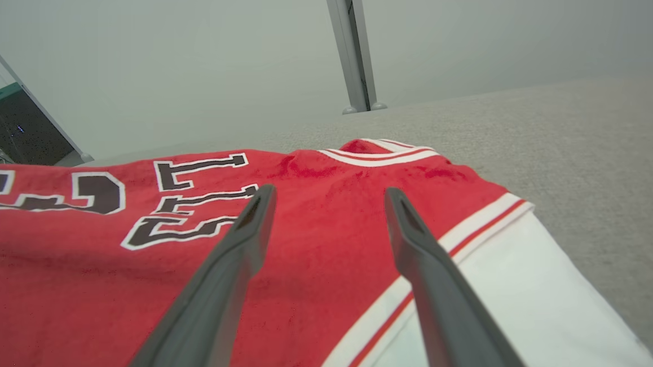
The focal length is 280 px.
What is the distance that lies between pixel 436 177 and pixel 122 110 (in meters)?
0.926

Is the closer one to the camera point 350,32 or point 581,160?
point 581,160

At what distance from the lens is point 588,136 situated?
21.3cm

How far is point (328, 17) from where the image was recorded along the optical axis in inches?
21.95

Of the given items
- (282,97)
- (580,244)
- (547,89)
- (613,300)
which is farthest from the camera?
(282,97)

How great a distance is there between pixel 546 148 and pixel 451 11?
16.45 inches

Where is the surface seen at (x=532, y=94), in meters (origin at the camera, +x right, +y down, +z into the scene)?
(0.230, -0.100, 0.297)

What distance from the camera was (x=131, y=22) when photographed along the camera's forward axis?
0.627 m

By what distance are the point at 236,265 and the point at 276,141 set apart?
29.3 cm

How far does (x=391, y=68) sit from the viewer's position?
23.35 inches

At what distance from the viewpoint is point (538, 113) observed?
0.260 m

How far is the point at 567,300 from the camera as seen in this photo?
0.423 ft

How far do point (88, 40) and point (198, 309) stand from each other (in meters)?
0.921

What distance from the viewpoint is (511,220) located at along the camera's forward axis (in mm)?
165

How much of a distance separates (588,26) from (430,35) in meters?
0.278

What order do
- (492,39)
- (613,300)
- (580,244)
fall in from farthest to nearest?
(492,39), (580,244), (613,300)

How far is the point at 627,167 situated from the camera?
179 millimetres

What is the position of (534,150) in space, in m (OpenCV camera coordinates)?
(0.167, -0.027, 0.215)

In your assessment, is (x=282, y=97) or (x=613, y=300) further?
(x=282, y=97)

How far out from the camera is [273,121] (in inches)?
28.68

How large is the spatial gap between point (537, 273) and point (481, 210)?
0.150 feet

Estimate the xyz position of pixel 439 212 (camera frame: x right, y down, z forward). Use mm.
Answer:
(74, 19, 180)

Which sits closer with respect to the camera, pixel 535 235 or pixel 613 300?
pixel 613 300
